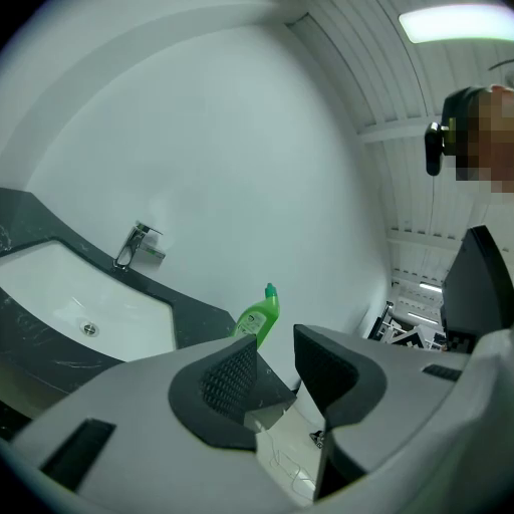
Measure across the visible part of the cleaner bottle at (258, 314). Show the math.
True span ~ 7.3 cm
Edge pixels: (248, 308), (273, 323)
Span in pixels = sqrt((273 - 248)**2 + (323 - 308)**2) = 29 px
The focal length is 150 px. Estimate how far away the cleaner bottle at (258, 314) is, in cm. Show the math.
Depth = focal length * true span / span in pixels = 150 * 7.3 / 29 = 37.8 cm
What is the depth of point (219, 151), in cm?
53.5
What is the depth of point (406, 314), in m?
4.145
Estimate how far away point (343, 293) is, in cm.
151.0
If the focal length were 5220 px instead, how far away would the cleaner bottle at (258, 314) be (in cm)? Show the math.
Depth = focal length * true span / span in pixels = 5220 * 7.3 / 29 = 1314.0 cm
